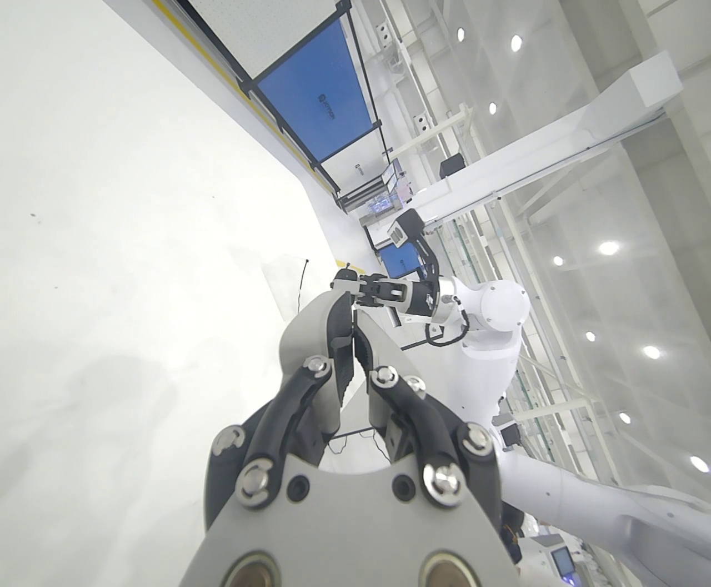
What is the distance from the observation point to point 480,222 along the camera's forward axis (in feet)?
15.77

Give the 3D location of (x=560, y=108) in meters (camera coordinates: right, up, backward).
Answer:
(2.424, 2.339, -2.804)

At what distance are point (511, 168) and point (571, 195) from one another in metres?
1.22

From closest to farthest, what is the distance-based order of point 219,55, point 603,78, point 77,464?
point 77,464 < point 219,55 < point 603,78

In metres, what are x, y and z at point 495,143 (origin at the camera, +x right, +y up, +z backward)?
(2.342, 2.700, -4.013)

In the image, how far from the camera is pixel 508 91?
134.77 inches

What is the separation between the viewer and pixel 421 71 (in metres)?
4.28

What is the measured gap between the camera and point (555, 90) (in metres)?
2.77

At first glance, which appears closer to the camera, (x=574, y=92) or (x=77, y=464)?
(x=77, y=464)

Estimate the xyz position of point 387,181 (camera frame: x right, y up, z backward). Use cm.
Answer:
(49.6, 170.4, -330.5)

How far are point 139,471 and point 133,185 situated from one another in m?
0.24

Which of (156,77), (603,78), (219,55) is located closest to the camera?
(156,77)

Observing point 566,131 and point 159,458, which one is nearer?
point 159,458

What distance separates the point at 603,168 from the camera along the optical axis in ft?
8.95

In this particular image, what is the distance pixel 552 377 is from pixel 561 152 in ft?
11.95

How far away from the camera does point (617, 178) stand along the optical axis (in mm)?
2612

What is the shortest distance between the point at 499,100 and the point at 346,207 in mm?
2778

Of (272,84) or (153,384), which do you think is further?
(272,84)

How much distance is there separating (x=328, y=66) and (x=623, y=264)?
3.75m

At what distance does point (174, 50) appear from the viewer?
4.170 ft

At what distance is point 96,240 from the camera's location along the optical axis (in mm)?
187

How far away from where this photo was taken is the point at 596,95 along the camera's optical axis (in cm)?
238.1

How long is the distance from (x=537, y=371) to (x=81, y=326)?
573.7 cm
